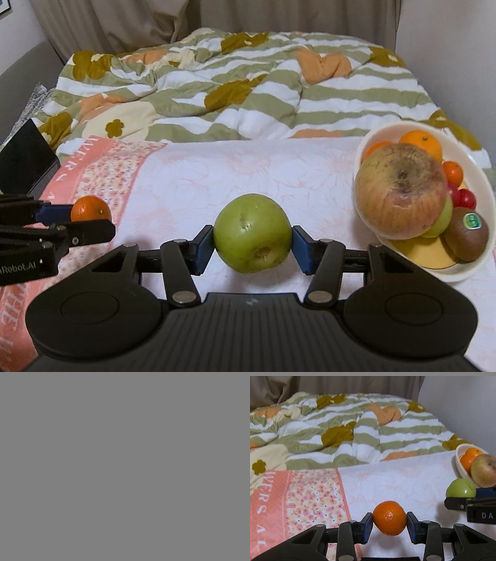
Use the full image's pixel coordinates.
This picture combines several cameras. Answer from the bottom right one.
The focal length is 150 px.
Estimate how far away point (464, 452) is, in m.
0.39
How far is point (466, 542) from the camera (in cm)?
7.2
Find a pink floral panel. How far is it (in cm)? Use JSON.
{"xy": [296, 500], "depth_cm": 22.1}
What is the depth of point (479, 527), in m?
0.26
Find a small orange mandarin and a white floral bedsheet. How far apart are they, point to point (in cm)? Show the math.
Small orange mandarin: pixel (389, 518), depth ≈ 13.4 cm
White floral bedsheet: pixel (400, 478), depth ≈ 30.0 cm
Offset in the image plane ≈ 4.5 cm
Depth offset = 30.0 - 13.4 = 16.6 cm
Total distance = sqrt(offset in the image plane^2 + depth offset^2) = sqrt(4.5^2 + 16.6^2) = 17.2 cm
